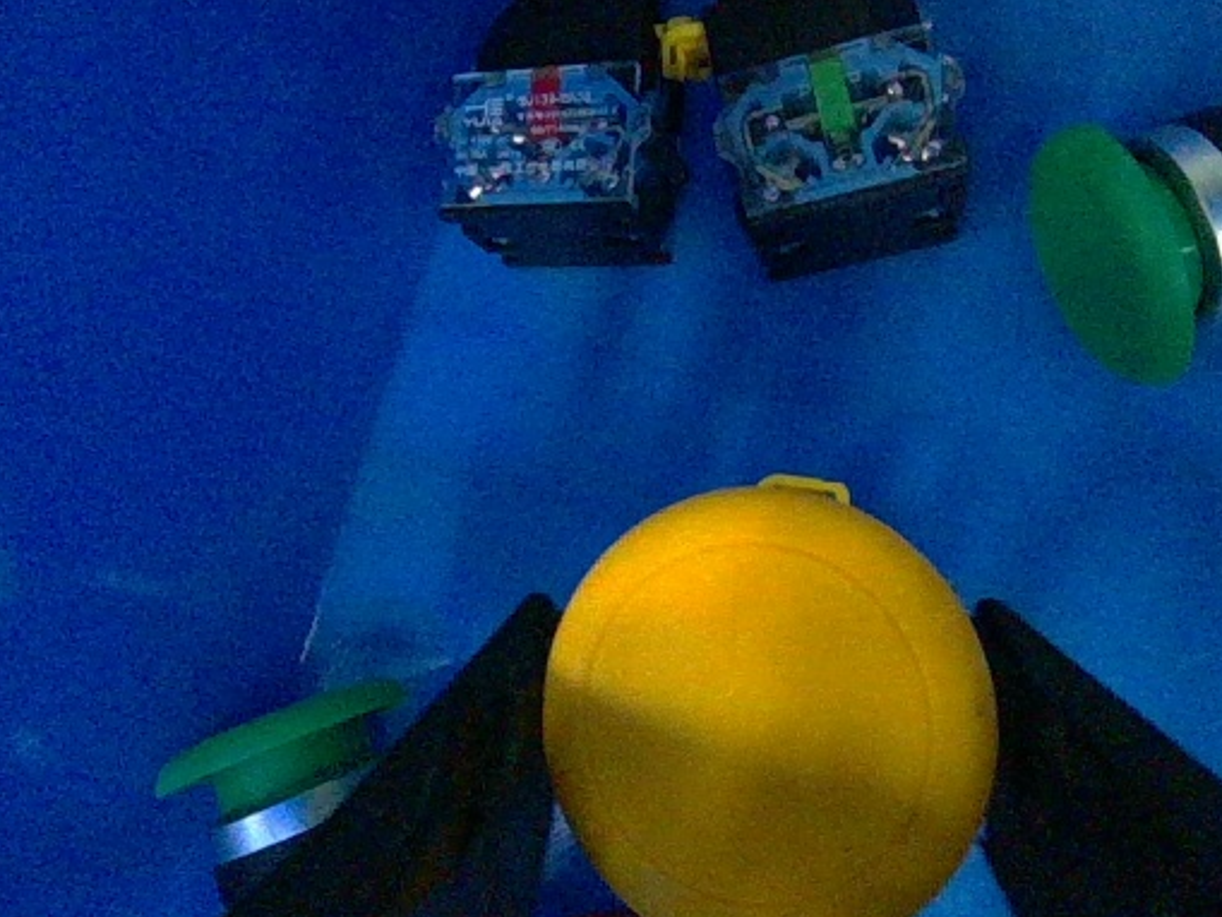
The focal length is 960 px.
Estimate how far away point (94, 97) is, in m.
0.114
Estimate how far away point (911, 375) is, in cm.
15.7
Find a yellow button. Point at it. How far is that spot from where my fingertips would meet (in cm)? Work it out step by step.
Where the fingertips would meet: pixel (741, 613), depth: about 10.2 cm
Yellow button: pixel (769, 714), depth: about 7.8 cm
Forward = object depth - fingertip depth = 7.8 - 10.2 = -2.4 cm
Right of the fingertips: about 0.0 cm
Down from the fingertips: about 0.3 cm
Straight-line distance = sqrt(forward^2 + right^2 + down^2) = sqrt((-2.4)^2 + 0.0^2 + 0.3^2) = 2.4 cm
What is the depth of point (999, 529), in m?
0.149
